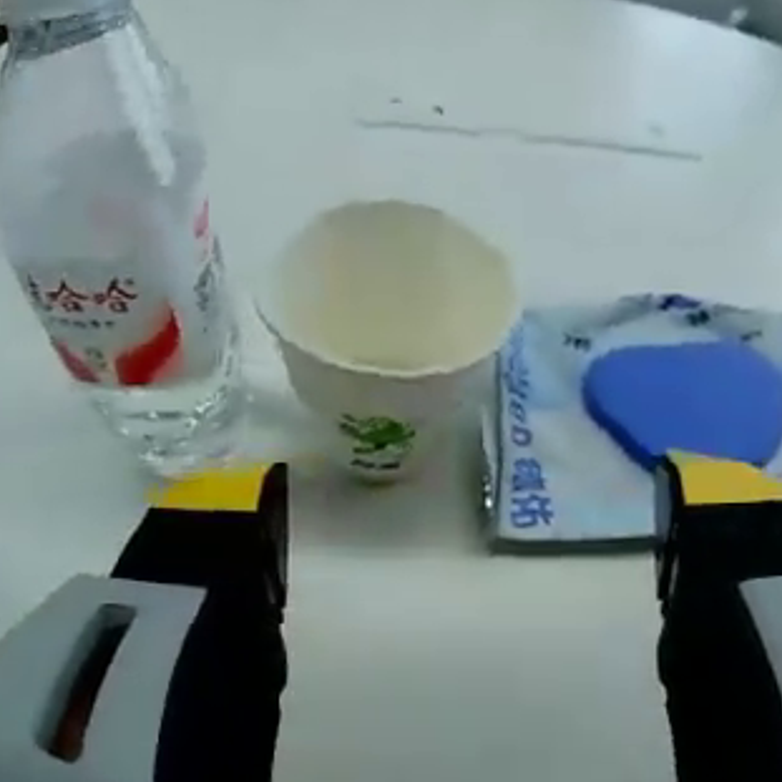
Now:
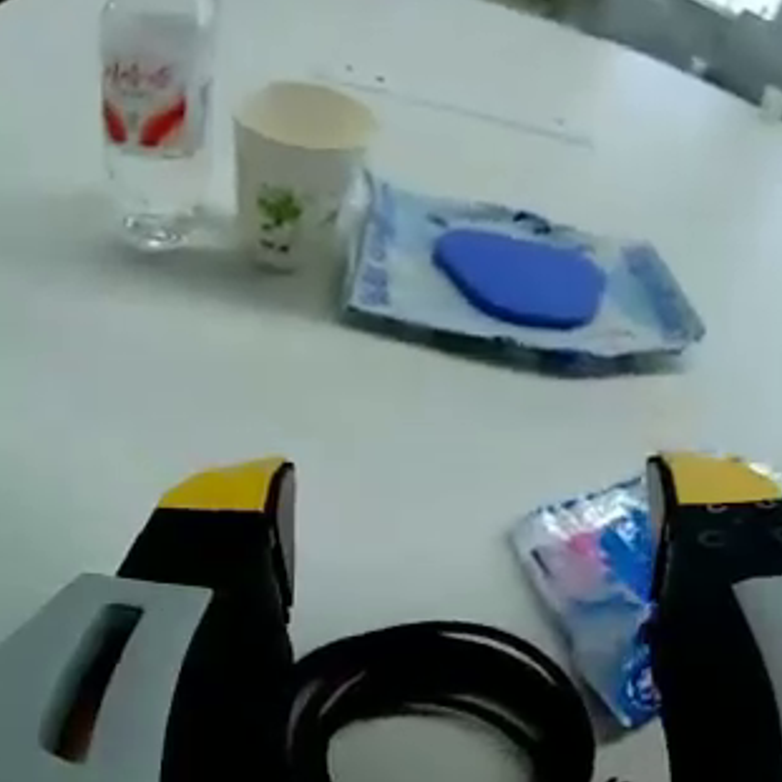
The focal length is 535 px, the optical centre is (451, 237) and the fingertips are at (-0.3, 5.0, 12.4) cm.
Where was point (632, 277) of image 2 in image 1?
out of view
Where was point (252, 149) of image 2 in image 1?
[314, 375]
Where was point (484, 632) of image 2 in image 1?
out of view
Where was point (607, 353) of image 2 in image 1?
out of view
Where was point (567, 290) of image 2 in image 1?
[746, 409]
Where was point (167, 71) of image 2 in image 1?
[123, 284]
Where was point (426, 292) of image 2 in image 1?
[588, 474]
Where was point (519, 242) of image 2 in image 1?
[678, 349]
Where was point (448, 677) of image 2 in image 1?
out of view
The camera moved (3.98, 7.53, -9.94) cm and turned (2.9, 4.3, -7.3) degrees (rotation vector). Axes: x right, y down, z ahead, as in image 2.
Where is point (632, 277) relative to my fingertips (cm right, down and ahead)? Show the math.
Same point in image 1: out of view, so can't triangulate
Estimated depth ≈ 34.5 cm
Right of the camera ≈ 12.2 cm
Down from the camera ≈ 2.7 cm
From the fingertips = (right, down, depth) - fingertips = (12.2, 2.7, 34.5) - (-0.3, 5.0, 12.4) = (12.5, -2.3, 22.1) cm
Would closing now pinch that exact spot? no
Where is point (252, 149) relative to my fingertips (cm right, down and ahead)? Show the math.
Same point in image 1: (314, 375)
Lens distortion: small
Corrected for the turn = (314, 375) rotated by (-2.9, -4.3, 7.3) degrees = (249, 386)
Disparity in y = 386 - 149 = 237 px
Pixels from centre = 386 - 237 = 149 px
Depth = (focal length * move down - pixels from centre * move ahead) / disparity = (535 * 7.53 - 149 * (-9.94)) / 237 = (4028.55 - (-1481.06)) / 237 = 5509.61 / 237 = 23.2 cm
Right of the camera ≈ -9.2 cm
Down from the camera ≈ -4.1 cm
From the fingertips = (right, down, depth) - fingertips = (-9.2, -4.1, 23.2) - (-0.3, 5.0, 12.4) = (-8.9, -9.1, 10.8) cm
Would closing now pinch that exact spot? no
